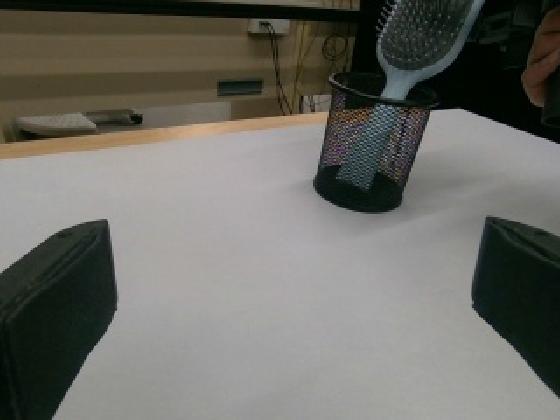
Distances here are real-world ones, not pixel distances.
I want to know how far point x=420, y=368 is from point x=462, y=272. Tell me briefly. Approximately 10.1 cm.
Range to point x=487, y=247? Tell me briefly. Somewhere near 9.1 cm.
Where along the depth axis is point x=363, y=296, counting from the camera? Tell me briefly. Maybe 24.1 cm.
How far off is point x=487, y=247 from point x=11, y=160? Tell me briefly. Around 38.9 cm, point to point.
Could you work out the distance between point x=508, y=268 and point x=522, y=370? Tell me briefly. roughly 16.2 cm
